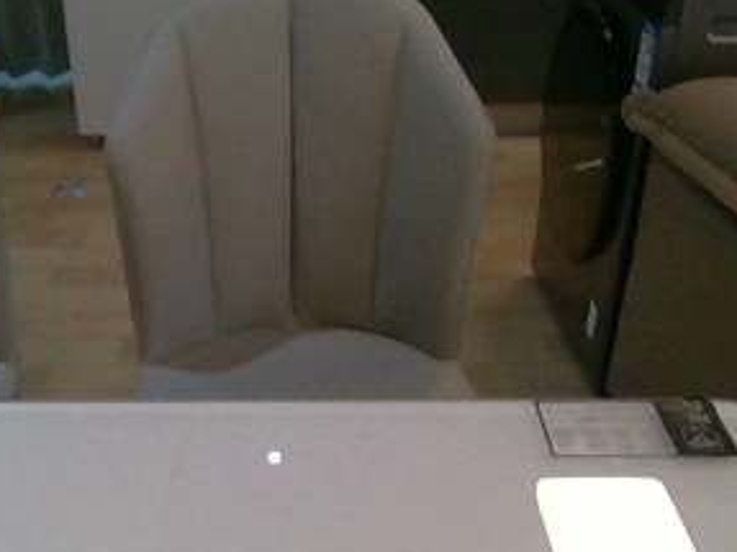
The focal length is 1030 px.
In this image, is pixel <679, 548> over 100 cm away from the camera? no
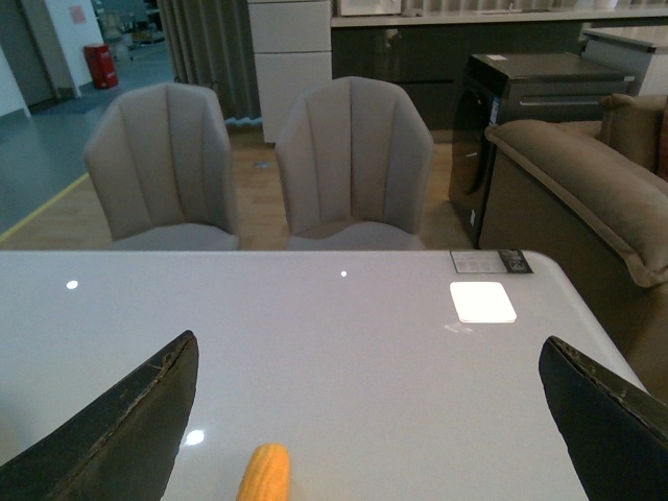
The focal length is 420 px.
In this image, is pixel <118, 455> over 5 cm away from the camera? yes
